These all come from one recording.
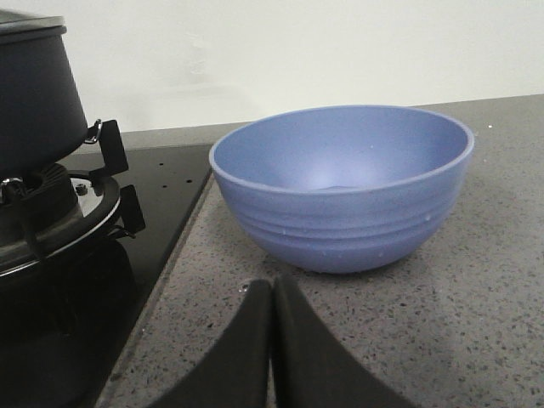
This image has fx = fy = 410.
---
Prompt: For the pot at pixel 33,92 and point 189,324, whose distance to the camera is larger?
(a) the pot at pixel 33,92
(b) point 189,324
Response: a

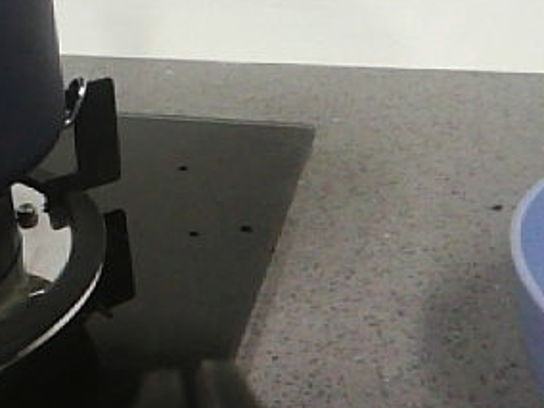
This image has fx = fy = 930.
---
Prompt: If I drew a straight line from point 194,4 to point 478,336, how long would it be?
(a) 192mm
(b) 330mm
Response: b

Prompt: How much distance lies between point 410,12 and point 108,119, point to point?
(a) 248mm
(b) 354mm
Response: a

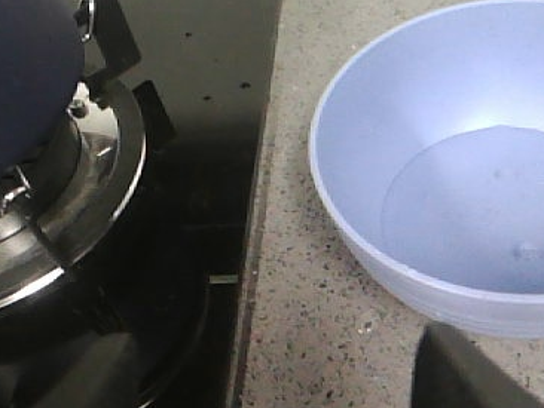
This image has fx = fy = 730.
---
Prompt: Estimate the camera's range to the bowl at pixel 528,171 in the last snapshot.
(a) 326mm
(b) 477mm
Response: a

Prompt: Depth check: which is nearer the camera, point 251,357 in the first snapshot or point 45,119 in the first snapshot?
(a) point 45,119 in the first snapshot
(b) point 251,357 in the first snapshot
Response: b

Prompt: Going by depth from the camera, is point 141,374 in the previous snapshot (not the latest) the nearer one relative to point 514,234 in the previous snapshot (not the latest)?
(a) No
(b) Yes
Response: a

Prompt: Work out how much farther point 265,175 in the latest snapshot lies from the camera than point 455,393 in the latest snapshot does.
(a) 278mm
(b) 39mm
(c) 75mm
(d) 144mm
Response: a

